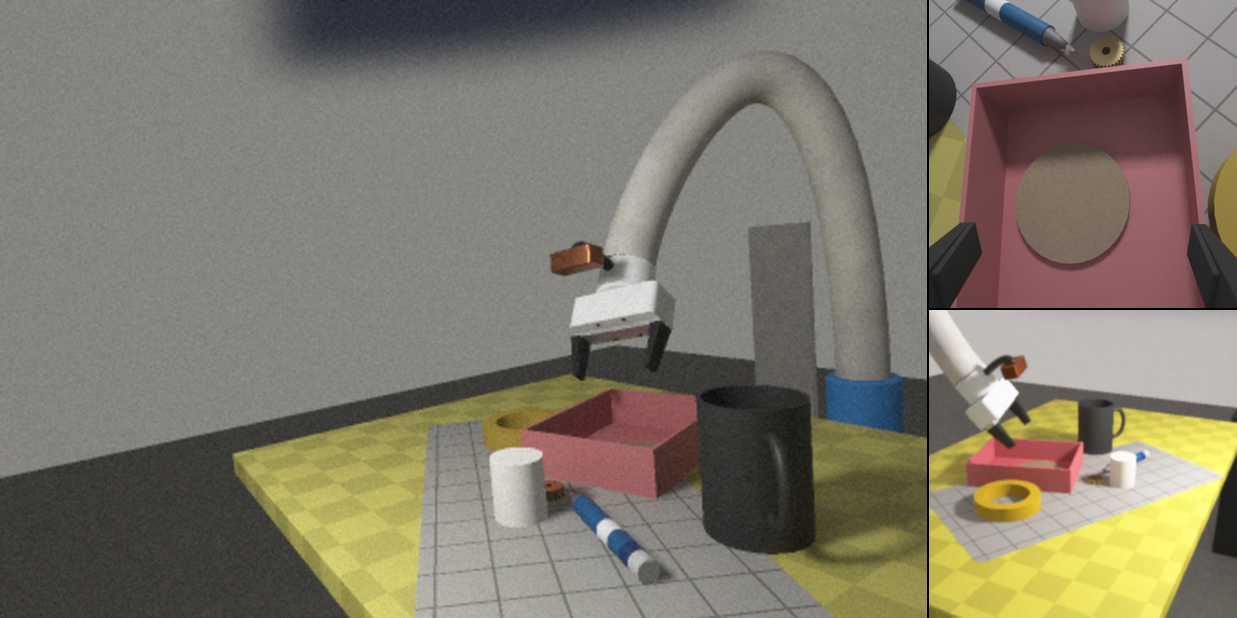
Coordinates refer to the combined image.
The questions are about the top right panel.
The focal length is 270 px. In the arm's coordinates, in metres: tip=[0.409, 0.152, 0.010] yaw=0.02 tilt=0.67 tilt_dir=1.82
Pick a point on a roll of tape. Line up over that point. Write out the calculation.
Roll of tape: at (1232, 208)
Spot straight below the gripper: (1115, 230)
Offset right in the picture ~ 0.076 m
Offset up in the picture ~ 0.014 m
Picture right, in the arm's axes = (cos(yaw), sin(yaw)) = (cos(0.02), sin(0.02)) = (1.000, 0.020)
Picture up, in the arm's axes = (-sin(yaw), cos(yaw)) = (-0.020, 1.000)
Move = offset right * picture right + offset up * picture up = 0.076 * (1.000, 0.020) + 0.014 * (-0.020, 1.000) = (0.076, 0.016) m
Target = tip + move = (0.409, 0.152) + (0.076, 0.016) = (0.485, 0.168) m
Length of the move = sqrt(0.076**2 + 0.016**2) = 0.078 m
Lined up to begin with (within 0.02 m)? 0.078 >= 0.02, so no
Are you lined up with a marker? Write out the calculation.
Marker: at (1023, 22)
Spot straight below the gripper: (1115, 230)
Offset right in the picture ~ -0.080 m
Offset up in the picture ~ 0.173 m
Picture right, in the arm's axes = (cos(yaw), sin(yaw)) = (cos(0.02), sin(0.02)) = (1.000, 0.020)
Picture up, in the arm's axes = (-sin(yaw), cos(yaw)) = (-0.020, 1.000)
Move = offset right * picture right + offset up * picture up = -0.080 * (1.000, 0.020) + 0.173 * (-0.020, 1.000) = (-0.083, 0.171) m
Target = tip + move = (0.409, 0.152) + (-0.083, 0.171) = (0.326, 0.323) m
Length of the move = sqrt((-0.083)**2 + 0.171**2) = 0.190 m
Lined up (within 0.02 m)? 0.190 >= 0.02, so no
